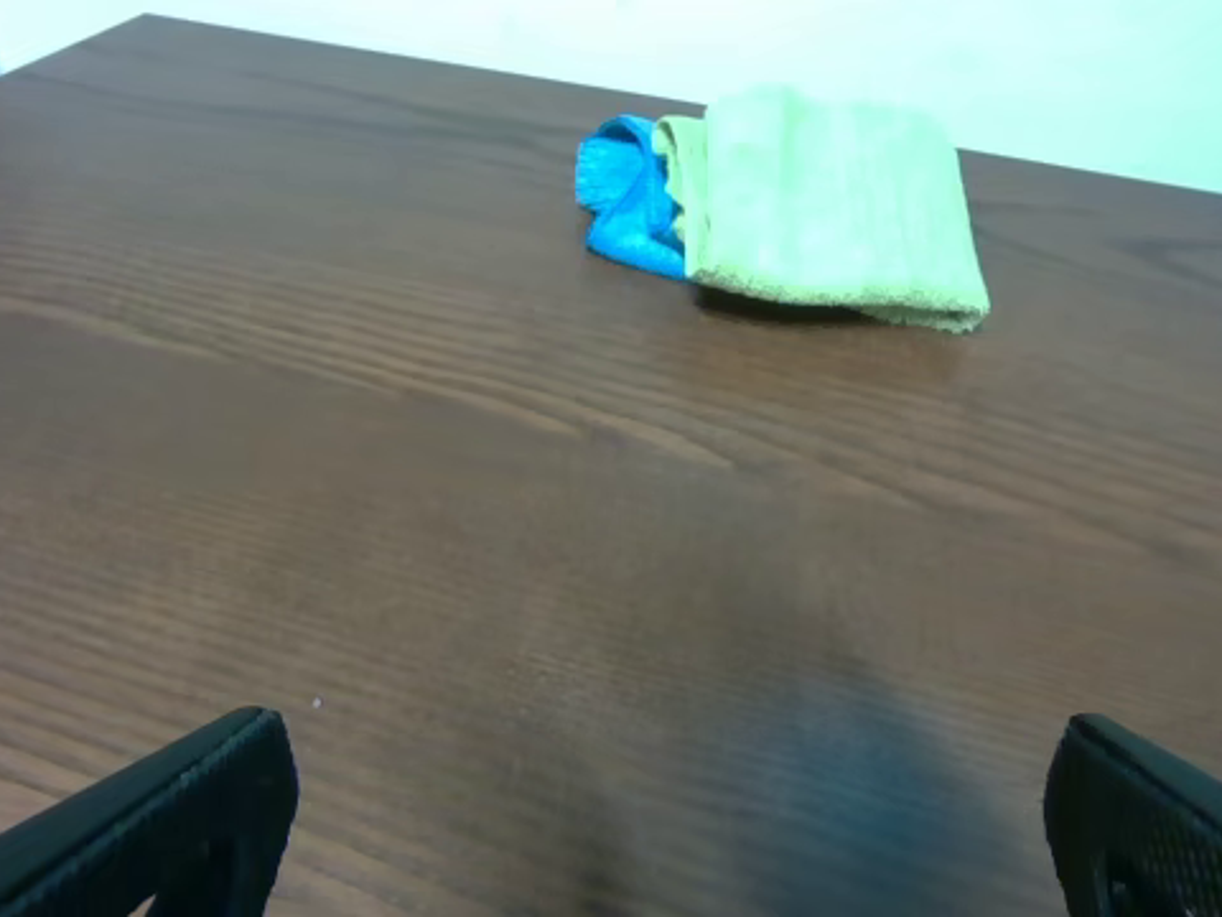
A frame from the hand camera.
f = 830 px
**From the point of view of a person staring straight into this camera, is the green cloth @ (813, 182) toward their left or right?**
left

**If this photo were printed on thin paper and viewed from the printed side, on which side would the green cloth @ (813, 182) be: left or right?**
right

